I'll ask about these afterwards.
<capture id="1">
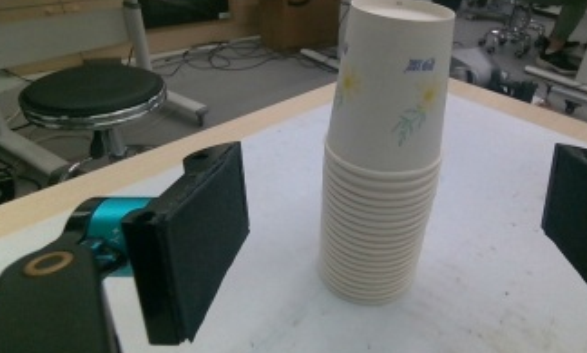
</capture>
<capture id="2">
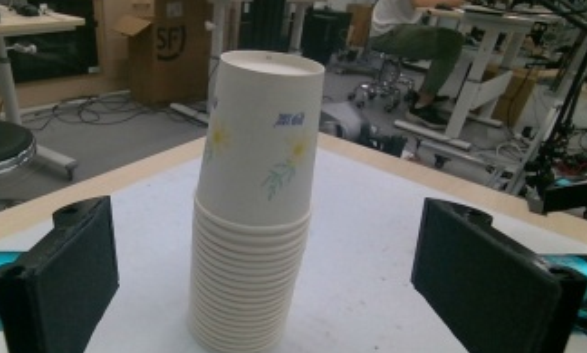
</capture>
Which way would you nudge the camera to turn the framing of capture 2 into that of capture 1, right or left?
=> left
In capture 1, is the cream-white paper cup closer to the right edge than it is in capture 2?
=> yes
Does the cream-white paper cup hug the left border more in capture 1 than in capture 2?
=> no
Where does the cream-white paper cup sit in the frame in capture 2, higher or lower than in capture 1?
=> lower
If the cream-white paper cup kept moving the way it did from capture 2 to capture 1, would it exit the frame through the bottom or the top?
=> the top
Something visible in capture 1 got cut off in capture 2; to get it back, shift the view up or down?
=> down
